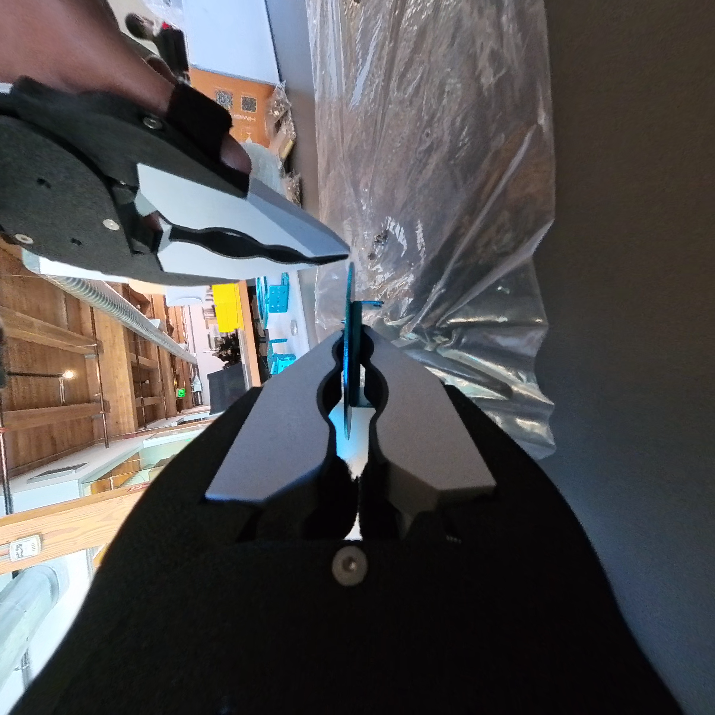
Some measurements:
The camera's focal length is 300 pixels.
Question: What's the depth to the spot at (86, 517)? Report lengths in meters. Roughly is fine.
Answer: around 1.98m

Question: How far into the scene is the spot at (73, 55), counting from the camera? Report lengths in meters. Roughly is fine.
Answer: around 0.11m

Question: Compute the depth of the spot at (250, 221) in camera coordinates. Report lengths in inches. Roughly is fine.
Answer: around 6in

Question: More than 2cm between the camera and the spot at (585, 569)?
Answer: yes

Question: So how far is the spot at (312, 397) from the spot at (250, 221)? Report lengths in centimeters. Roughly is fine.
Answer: around 10cm

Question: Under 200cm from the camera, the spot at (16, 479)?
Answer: no

